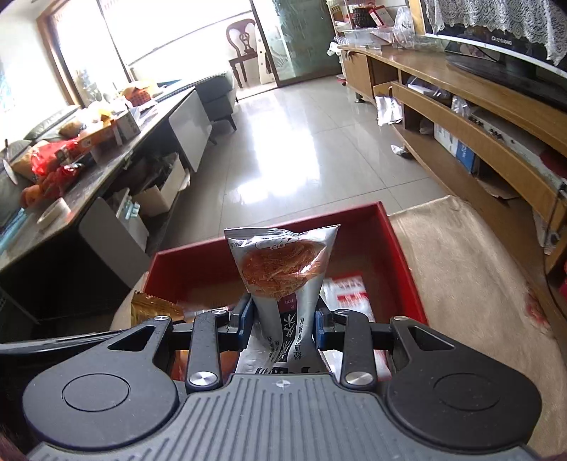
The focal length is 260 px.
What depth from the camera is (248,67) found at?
2.810 m

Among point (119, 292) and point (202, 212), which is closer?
point (119, 292)

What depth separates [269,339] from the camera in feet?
0.390

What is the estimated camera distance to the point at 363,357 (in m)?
0.066

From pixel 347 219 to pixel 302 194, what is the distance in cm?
64.7

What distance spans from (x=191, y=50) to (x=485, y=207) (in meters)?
3.648

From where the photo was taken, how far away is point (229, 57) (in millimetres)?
2836

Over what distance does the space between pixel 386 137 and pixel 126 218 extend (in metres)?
1.047

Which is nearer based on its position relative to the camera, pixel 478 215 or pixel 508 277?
pixel 508 277

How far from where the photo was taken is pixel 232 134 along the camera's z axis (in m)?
1.558

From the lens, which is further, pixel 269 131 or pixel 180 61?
pixel 180 61

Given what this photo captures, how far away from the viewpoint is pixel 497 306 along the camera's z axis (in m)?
0.202

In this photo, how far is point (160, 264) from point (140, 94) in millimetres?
1665

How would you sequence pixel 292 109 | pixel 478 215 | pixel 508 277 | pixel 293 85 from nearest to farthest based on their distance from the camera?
1. pixel 508 277
2. pixel 478 215
3. pixel 292 109
4. pixel 293 85

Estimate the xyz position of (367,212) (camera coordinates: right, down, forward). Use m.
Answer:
(0.089, -0.028, 0.266)

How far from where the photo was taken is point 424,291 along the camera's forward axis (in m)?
0.247

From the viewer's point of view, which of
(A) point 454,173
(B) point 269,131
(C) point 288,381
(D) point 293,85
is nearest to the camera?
(C) point 288,381

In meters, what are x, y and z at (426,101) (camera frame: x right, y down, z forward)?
(0.372, -0.355, 0.544)

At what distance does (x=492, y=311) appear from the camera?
20.1 cm

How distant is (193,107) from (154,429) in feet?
4.642

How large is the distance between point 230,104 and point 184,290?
4.836 feet

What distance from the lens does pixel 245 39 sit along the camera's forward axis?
2.717 meters

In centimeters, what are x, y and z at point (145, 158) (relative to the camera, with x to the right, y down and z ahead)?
(-50.5, -29.6, 84.8)
